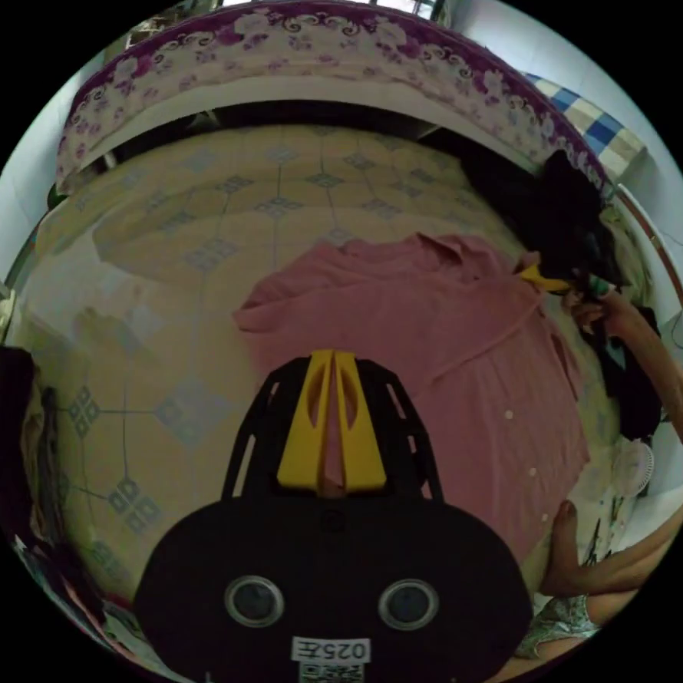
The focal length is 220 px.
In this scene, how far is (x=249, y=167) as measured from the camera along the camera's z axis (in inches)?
15.04

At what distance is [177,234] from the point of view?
29.1 centimetres

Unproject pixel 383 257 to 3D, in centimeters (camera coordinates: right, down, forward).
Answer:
(6.3, -12.7, 31.2)

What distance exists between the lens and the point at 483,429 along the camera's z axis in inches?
8.95

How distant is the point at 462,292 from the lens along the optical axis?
0.306m

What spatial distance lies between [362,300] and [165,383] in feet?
0.856

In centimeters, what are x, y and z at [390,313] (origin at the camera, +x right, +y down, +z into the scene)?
(6.1, -3.5, 26.7)

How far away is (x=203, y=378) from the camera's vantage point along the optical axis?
21.1cm

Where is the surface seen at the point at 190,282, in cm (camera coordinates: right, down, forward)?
(-21.2, -8.6, 25.8)

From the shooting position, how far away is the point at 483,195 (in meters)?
0.548

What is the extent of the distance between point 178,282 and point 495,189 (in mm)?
886

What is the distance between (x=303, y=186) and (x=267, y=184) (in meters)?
0.077

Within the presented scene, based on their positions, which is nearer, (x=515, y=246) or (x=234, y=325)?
(x=234, y=325)

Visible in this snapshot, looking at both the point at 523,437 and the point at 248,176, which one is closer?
the point at 523,437

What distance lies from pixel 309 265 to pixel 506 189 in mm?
728

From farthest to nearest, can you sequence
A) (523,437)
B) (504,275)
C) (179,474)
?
1. (504,275)
2. (523,437)
3. (179,474)

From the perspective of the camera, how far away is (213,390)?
209 mm

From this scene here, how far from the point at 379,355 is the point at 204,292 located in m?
0.242

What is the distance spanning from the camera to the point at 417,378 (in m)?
0.239

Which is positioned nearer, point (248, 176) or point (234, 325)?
point (234, 325)

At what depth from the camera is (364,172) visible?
440mm

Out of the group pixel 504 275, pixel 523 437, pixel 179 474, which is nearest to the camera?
pixel 179 474

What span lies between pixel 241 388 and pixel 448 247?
387mm
